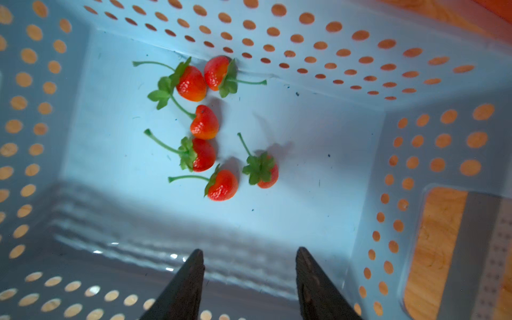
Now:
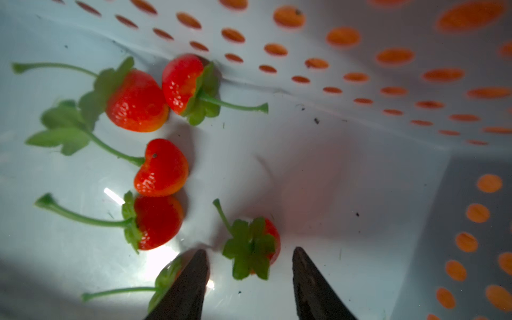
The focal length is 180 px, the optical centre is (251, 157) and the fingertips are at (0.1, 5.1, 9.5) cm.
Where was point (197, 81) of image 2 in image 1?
[226, 69]
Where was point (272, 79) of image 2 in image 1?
[268, 67]
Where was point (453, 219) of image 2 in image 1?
[387, 151]
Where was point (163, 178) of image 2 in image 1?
[207, 125]
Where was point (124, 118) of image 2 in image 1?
[186, 91]
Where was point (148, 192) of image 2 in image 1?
[198, 133]
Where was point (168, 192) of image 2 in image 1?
[208, 136]
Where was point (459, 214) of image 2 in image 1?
[390, 146]
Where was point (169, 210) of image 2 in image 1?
[209, 147]
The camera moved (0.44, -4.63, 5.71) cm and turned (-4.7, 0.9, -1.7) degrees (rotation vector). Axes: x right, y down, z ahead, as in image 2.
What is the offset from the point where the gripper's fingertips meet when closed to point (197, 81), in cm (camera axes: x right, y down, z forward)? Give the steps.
Same point in image 1: (226, 69)
Lens distortion: small, but non-square pixels can throw off triangulation
Depth by eye ≈ 8.5 cm
Right of the camera ≈ -2.6 cm
Down from the camera ≈ -3.3 cm
From the fingertips = (right, down, depth) − fingertips = (-2.6, -3.3, 8.5) − (0.1, 5.1, 9.5) = (-2.7, -8.4, -1.0) cm
Between the fingers? no
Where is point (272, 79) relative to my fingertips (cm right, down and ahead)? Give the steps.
Same point in image 1: (268, 67)
Lens distortion: small, but non-square pixels can throw off triangulation
Depth by eye ≈ 8.5 cm
Right of the camera ≈ 1.0 cm
Down from the camera ≈ -3.5 cm
From the fingertips = (right, down, depth) − fingertips = (1.0, -3.5, 8.5) − (0.1, 5.1, 9.5) = (0.9, -8.6, -1.0) cm
Between the fingers? no
